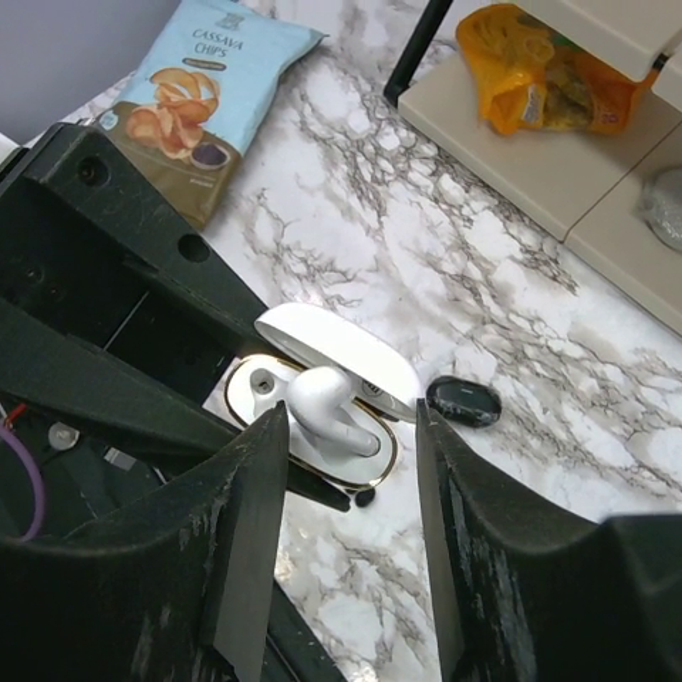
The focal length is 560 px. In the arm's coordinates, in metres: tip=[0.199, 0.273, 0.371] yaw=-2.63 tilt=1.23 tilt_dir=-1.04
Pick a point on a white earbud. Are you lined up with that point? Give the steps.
White earbud: pixel (317, 397)
Spot straight below the gripper: (353, 422)
Offset right in the image ≈ -0.008 m
Offset up in the image ≈ 0.004 m
Image right, in the arm's axes = (cos(yaw), sin(yaw)) = (cos(-2.63), sin(-2.63)) = (-0.872, -0.490)
Image up, in the arm's axes = (-sin(yaw), cos(yaw)) = (0.490, -0.872)
Move = offset right × image right + offset up × image up = -0.008 × (-0.872, -0.490) + 0.004 × (0.490, -0.872) = (0.009, 0.000) m
Target = tip + move = (0.199, 0.273) + (0.009, 0.000) = (0.208, 0.273) m
Distance to move = √(0.009² + 0.000²) = 0.009 m
Lined up (within 0.02 m)? 0.009 < 0.02, so yes
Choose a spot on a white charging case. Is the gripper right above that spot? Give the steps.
White charging case: pixel (310, 334)
Spot straight below the gripper: (353, 422)
Offset right in the image ≈ -0.009 m
Offset up in the image ≈ 0.021 m
Image right, in the arm's axes = (cos(yaw), sin(yaw)) = (cos(-2.63), sin(-2.63)) = (-0.872, -0.490)
Image up, in the arm's axes = (-sin(yaw), cos(yaw)) = (0.490, -0.872)
Move = offset right × image right + offset up × image up = -0.009 × (-0.872, -0.490) + 0.021 × (0.490, -0.872) = (0.018, -0.014) m
Target = tip + move = (0.199, 0.273) + (0.018, -0.014) = (0.217, 0.259) m
Distance to move = √(0.018² + (-0.014)²) = 0.023 m
Lined up (within 0.02 m)? 0.023 ≥ 0.02, so no
